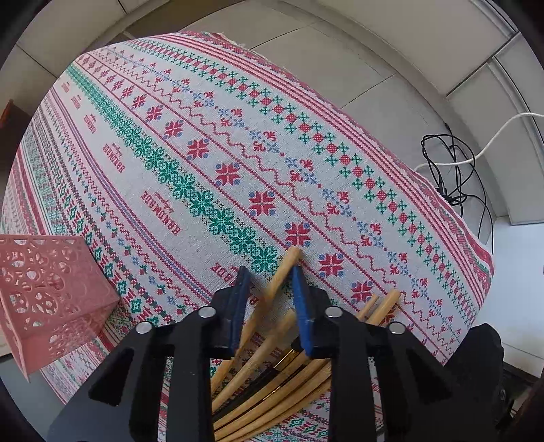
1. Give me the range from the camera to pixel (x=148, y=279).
12.4 centimetres
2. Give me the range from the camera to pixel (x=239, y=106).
13.1 centimetres
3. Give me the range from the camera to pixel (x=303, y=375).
11.4 centimetres
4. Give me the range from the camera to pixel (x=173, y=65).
13.5 centimetres
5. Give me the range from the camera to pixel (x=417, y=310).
12.1 centimetres
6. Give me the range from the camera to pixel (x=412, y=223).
12.4 centimetres
